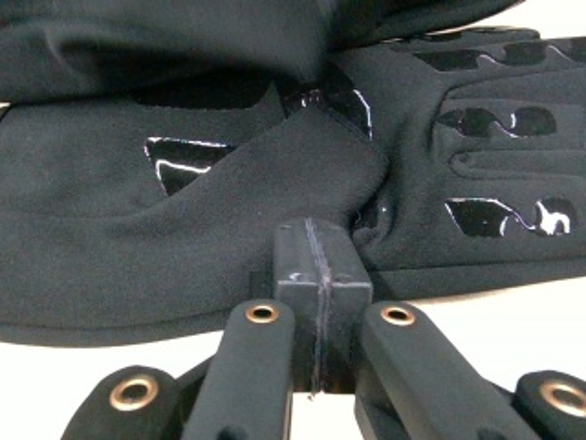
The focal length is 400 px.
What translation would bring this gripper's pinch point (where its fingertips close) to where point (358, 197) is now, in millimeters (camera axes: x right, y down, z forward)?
(17, -13, 1)

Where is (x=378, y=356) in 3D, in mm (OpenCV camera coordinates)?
(13, 21, 63)

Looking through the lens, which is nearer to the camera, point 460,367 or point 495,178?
point 460,367

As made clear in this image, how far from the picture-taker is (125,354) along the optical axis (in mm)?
94

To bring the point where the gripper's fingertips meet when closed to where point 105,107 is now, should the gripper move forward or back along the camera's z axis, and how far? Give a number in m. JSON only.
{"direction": "forward", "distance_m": 0.028}

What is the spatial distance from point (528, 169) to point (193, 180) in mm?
95

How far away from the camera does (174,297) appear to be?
0.096 m

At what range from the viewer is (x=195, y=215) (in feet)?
0.360

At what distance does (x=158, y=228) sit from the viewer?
10.8cm

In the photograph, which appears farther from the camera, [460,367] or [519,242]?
[519,242]

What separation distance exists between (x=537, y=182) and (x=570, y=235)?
0.63 inches

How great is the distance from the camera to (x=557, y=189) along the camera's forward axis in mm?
107

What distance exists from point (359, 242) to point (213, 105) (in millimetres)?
74

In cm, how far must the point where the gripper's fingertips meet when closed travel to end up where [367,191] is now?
2.4

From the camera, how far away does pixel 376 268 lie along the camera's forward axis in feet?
0.336

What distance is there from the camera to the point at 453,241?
102 millimetres

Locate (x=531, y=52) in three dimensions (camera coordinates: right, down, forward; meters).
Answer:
(0.085, -0.060, 0.146)

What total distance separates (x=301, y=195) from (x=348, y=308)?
0.047 metres

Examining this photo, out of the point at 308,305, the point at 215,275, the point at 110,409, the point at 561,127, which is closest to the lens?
the point at 110,409

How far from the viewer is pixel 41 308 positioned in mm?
96

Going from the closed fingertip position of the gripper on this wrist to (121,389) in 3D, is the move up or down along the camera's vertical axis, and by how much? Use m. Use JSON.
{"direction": "down", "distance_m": 0.017}

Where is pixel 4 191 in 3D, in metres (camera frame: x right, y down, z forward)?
(-0.090, -0.009, 0.117)

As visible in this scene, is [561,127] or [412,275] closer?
[412,275]

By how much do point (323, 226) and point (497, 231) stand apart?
0.043 m

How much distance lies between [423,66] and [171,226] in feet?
0.349

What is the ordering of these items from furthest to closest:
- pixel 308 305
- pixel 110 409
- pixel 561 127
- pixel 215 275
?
pixel 561 127 > pixel 215 275 > pixel 308 305 > pixel 110 409

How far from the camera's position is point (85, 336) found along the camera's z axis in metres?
0.095
